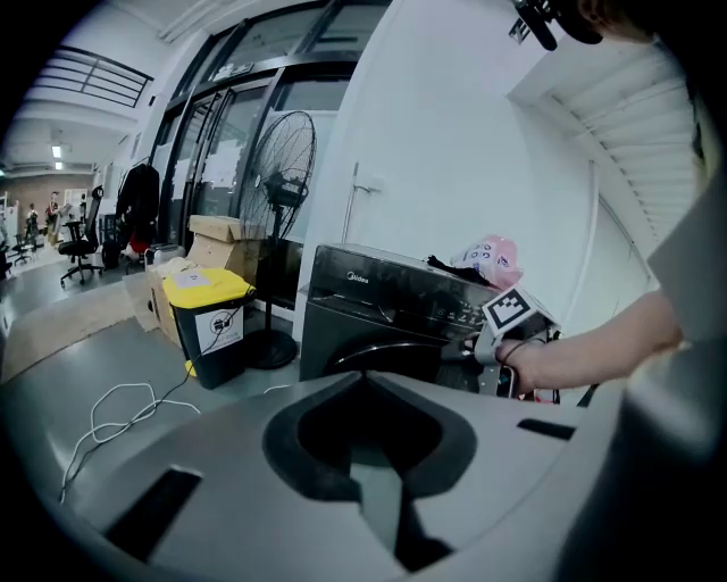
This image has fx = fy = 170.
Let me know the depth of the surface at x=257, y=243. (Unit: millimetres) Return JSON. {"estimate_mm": 1198}
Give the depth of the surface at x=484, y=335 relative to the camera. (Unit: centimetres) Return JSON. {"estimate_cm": 21.0}
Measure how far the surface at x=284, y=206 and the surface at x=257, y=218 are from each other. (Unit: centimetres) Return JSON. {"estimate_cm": 75.0}
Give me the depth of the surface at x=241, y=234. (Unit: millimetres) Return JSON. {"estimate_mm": 1001}
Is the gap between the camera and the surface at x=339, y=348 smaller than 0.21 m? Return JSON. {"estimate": false}
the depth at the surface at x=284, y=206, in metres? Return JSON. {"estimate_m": 0.839}
